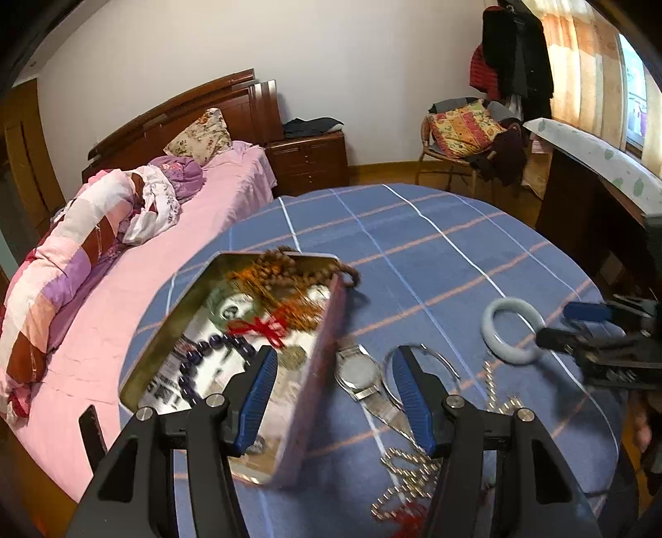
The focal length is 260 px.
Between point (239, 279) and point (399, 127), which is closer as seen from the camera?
point (239, 279)

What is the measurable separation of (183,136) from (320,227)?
168.3 cm

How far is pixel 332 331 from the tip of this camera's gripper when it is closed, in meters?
0.079

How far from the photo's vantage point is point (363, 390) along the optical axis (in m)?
0.185

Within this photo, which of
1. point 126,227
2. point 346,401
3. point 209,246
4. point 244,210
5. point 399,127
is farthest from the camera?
point 399,127

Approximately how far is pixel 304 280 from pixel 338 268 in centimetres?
3.8

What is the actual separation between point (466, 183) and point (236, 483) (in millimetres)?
1554

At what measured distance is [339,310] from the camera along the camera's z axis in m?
0.228

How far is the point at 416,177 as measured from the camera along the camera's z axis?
4.573ft

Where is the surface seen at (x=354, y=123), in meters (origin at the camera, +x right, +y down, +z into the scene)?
(0.171, -1.313, 1.763)

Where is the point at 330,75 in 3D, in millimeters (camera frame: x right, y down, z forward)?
(-25, -1602, 1455)

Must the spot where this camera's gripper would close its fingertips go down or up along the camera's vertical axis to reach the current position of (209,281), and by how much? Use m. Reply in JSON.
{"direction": "up", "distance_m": 0.040}

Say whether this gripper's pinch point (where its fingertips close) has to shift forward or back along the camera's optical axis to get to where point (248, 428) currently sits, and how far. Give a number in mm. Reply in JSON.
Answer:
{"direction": "back", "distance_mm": 61}

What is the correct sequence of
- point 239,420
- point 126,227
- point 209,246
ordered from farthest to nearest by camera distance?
point 126,227 → point 209,246 → point 239,420

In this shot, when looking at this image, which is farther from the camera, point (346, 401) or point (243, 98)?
point (243, 98)

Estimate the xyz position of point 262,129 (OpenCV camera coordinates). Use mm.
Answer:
(-503, -1100, 1496)

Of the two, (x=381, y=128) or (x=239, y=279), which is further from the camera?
(x=381, y=128)

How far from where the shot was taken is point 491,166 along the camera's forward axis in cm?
100.8

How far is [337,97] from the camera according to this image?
1.590m

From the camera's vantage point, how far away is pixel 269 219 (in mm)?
381

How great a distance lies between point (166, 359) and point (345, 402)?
0.173 m

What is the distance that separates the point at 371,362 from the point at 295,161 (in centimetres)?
167.3

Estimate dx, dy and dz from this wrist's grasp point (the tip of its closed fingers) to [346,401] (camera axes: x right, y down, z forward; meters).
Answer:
(0.010, 0.054, 0.053)

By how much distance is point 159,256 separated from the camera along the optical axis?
663 millimetres

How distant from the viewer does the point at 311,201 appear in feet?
1.341

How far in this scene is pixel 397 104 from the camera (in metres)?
1.656

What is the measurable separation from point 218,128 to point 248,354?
174.2 centimetres
